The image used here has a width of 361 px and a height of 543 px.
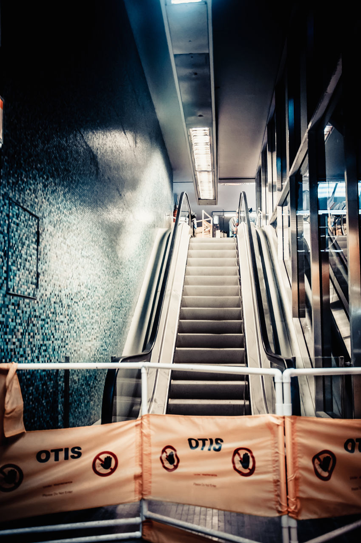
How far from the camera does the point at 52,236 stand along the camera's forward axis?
11.6 ft

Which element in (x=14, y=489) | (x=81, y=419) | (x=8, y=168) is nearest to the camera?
(x=14, y=489)

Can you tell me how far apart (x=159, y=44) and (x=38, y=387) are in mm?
6485

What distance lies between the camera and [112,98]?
18.4 feet

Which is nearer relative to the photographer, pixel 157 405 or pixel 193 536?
pixel 193 536

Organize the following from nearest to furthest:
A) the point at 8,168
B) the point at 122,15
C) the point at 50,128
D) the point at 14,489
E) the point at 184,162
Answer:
1. the point at 14,489
2. the point at 8,168
3. the point at 50,128
4. the point at 122,15
5. the point at 184,162

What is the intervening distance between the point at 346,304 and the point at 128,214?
3.84 metres

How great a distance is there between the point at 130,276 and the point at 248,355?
8.35ft

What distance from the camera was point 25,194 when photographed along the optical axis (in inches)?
119

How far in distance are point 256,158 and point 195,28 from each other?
23.5ft

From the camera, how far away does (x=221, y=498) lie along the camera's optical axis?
2.21 metres

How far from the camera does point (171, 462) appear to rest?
7.68ft

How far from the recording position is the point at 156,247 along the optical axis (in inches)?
357

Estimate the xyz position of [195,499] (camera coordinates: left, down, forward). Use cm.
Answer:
(-8, 129, 226)

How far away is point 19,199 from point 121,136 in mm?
3587

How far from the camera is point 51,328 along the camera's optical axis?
3502 mm

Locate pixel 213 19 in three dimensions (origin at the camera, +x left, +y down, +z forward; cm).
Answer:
(-53, -406, 644)

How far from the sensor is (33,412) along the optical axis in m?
3.09

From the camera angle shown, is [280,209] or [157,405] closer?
[157,405]

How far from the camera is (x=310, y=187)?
4918mm

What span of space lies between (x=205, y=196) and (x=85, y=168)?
32.1 feet

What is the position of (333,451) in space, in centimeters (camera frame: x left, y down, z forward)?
(-83, 98, 218)

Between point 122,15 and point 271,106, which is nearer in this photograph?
point 122,15
